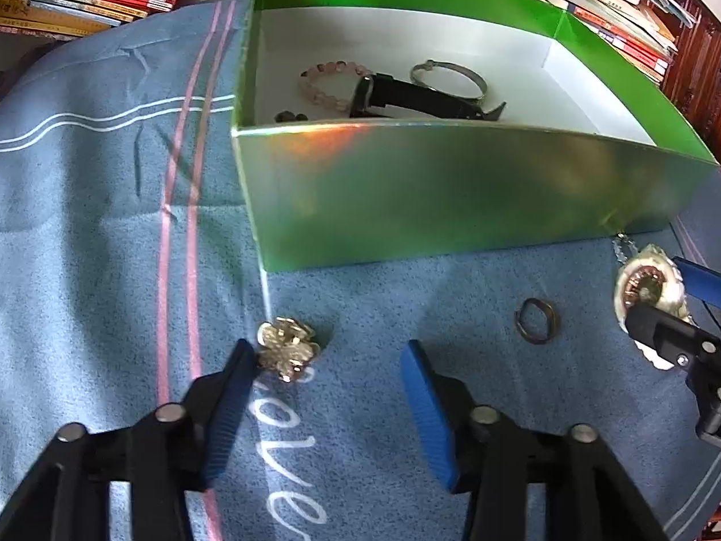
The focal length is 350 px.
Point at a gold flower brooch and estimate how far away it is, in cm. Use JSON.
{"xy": [285, 349], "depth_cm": 12.5}
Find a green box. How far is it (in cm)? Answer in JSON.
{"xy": [470, 192], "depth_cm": 11.2}
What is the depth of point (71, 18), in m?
0.258
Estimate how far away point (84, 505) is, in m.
0.046
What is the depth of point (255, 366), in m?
0.123
